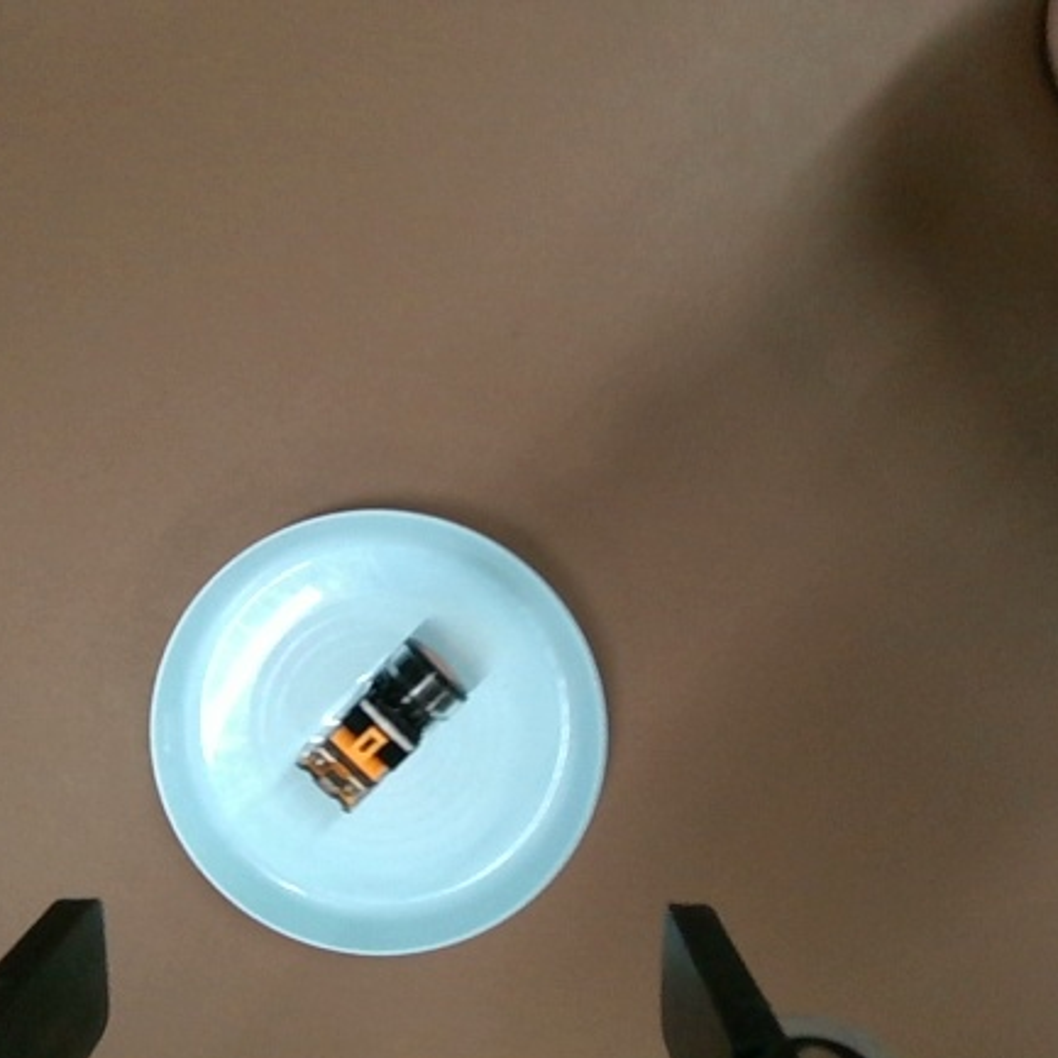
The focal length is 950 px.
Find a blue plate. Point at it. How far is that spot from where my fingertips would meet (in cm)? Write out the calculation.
Where the fingertips would meet: pixel (385, 955), depth ≈ 16.4 cm
Blue plate: pixel (463, 836), depth ≈ 40.2 cm
Forward = object depth - fingertip depth = 40.2 - 16.4 = 23.8 cm
Right of the fingertips ≈ 1.8 cm
Down from the fingertips ≈ 3.9 cm
Straight-line distance = √(forward² + right² + down²) = √(23.8² + 1.8² + 3.9²) = 24.2 cm
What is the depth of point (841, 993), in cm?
41.5
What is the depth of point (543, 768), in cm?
39.7
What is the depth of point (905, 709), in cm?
40.2
